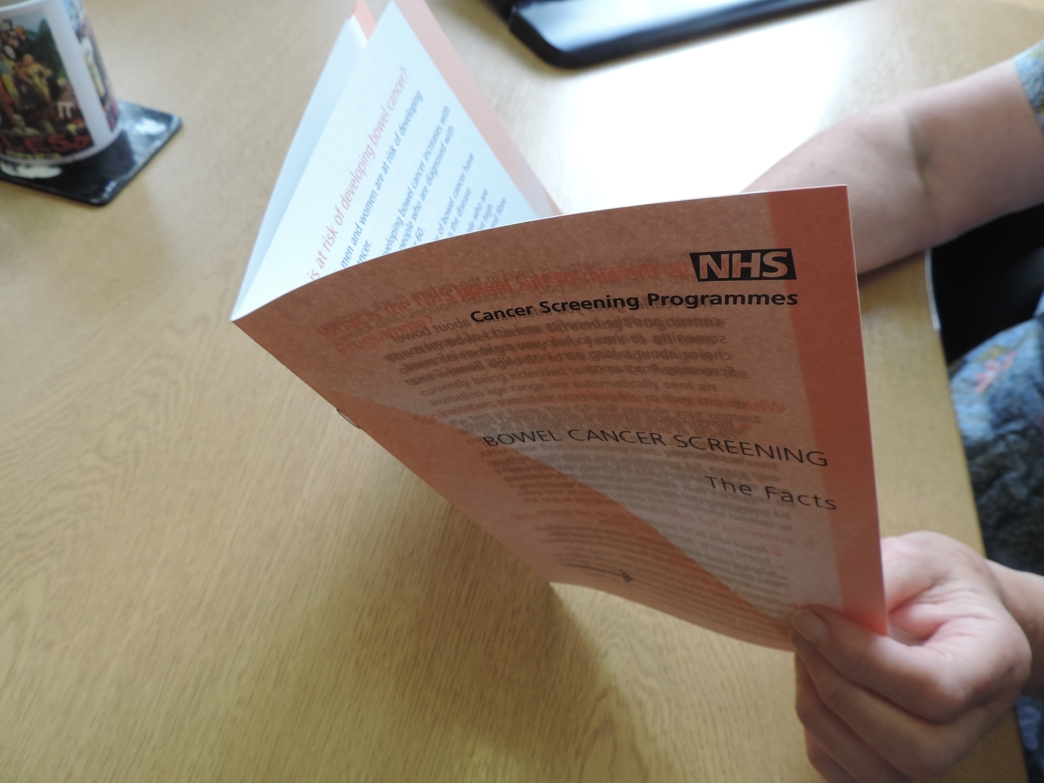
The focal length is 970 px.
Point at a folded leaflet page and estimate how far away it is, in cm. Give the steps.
Position in the image: (628, 397)
Endpoints: (242, 318), (869, 470)
Apparent size = sqrt((869 - 242)^2 + (470 - 318)^2) = 645 px
Actual size ≈ 15.5 cm
Depth = focal length * actual size / apparent size = 970 * 15.5 / 645 = 23.3 cm
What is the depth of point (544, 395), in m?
0.243
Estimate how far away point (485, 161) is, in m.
0.333
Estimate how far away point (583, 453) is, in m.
0.259
